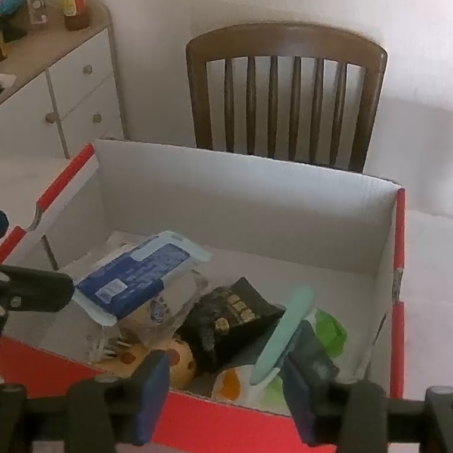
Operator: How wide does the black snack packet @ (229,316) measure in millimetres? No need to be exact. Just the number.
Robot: 63
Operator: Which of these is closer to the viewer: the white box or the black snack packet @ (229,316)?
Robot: black snack packet
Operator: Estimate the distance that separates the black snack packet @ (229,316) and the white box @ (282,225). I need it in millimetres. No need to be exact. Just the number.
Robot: 119
